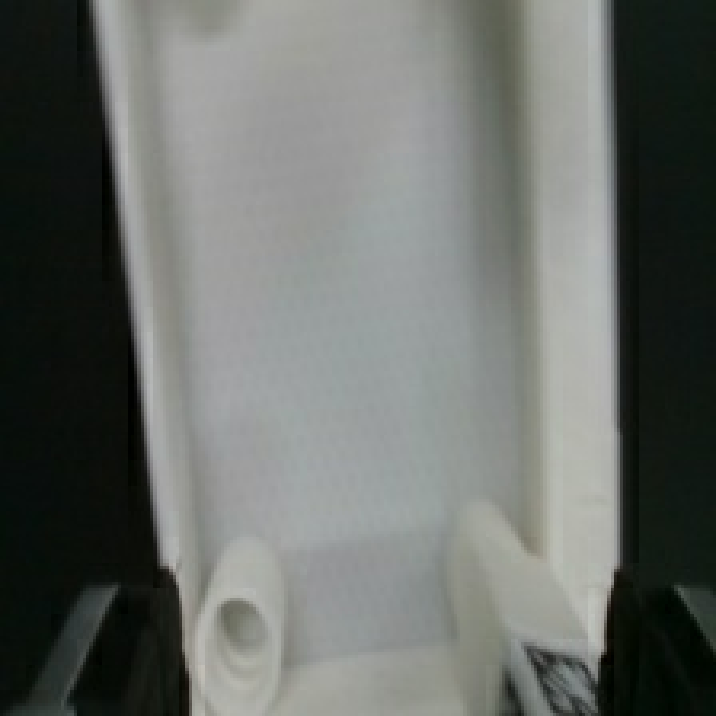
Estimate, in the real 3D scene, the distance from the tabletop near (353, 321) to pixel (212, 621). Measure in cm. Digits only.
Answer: 8.7
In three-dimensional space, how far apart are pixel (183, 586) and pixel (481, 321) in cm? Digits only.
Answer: 13.5
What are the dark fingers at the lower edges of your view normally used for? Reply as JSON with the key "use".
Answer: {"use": "gripping and holding objects"}
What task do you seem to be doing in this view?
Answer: handling a white rimmed panel
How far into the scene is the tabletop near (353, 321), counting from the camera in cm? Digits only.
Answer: 20.8
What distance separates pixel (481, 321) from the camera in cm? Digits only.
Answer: 21.0
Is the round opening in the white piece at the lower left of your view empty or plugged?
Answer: The round opening looks empty.
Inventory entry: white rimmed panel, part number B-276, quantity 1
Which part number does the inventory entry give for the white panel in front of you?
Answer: B-276
